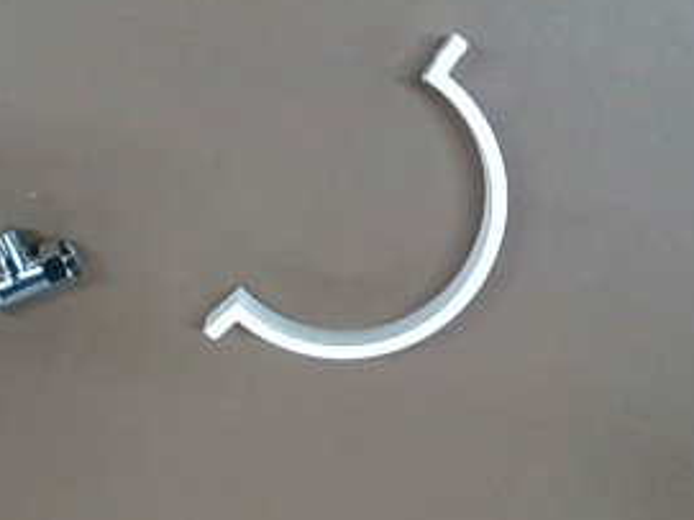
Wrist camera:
Distance, point (3, 347) to point (244, 242)? (in centimetres) No need to be exact. Number only.
15
Quick one: depth of point (600, 239)? (in centimetres) No need to be exact. Number only.
53
depth of point (21, 347)
(in centimetres) No need to be exact. Number only.
53
Let me know the depth of point (244, 242). (in centimetres) No need to be exact. Number only.
52
How far does point (267, 431) lie from the point of view of this shot? (in centimetres) No need to be exact. Number only.
55
Can you tell how far point (3, 347) is from the camera? (in centimetres) No need to be exact. Number only.
53
Please tell me the depth of point (247, 485) as seen from the camera. (in centimetres) No need to be exact. Number only.
55
Depth estimate for point (288, 380), please. (in centimetres) No need to be exact. Number only.
54
